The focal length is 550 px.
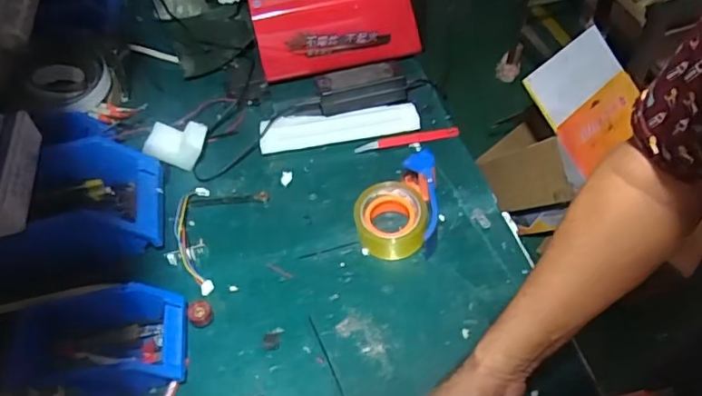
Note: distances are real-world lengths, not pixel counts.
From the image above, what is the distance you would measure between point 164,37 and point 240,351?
2.338 ft

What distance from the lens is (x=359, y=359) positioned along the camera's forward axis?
67.1 centimetres

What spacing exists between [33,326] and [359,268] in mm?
414

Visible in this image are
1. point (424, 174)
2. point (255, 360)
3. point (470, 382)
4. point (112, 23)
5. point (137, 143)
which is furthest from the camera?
point (112, 23)

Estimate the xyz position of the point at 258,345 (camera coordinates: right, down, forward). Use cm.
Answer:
(-11.7, 18.5, 69.2)

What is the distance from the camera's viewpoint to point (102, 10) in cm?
111.1

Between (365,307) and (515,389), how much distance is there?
0.796 ft

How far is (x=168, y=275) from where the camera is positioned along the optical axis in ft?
2.536

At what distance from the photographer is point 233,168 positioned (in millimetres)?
893

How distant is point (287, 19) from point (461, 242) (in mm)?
509

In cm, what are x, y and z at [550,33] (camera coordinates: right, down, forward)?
(81.8, -67.3, 225.0)

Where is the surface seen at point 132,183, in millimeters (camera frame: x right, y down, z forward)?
(-334, -22, 843)

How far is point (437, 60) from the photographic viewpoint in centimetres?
208.4

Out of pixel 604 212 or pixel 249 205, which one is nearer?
pixel 604 212

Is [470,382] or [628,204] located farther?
[470,382]

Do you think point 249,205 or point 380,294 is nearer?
point 380,294

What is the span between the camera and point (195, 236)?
2.623ft

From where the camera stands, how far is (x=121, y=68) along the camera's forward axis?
1006 mm

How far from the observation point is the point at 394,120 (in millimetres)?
903

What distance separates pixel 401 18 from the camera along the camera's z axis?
3.163 feet

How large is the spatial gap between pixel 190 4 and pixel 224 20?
0.312 feet

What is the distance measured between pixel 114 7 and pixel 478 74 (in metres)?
1.410

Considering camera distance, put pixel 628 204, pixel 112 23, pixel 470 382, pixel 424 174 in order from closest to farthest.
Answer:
pixel 628 204 → pixel 470 382 → pixel 424 174 → pixel 112 23
